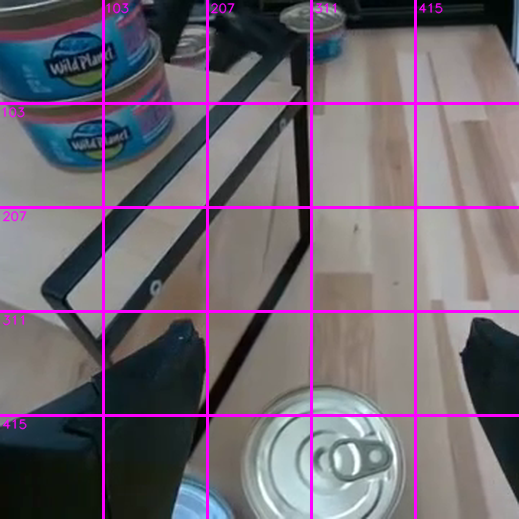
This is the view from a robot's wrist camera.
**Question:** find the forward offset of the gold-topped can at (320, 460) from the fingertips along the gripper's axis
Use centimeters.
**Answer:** 10.2

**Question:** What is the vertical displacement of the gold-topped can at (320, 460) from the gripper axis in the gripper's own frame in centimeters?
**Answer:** down 12.9

